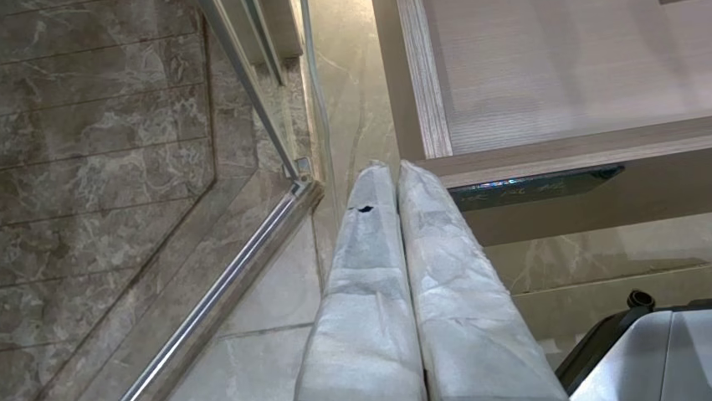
The spot at column 135, row 335 has a depth from the camera of 61 cm.
The distance from the camera to the spot at column 307, row 209 comes out to 66 cm.
In camera coordinates, the spot at column 203, row 326 has a depth of 61 cm.
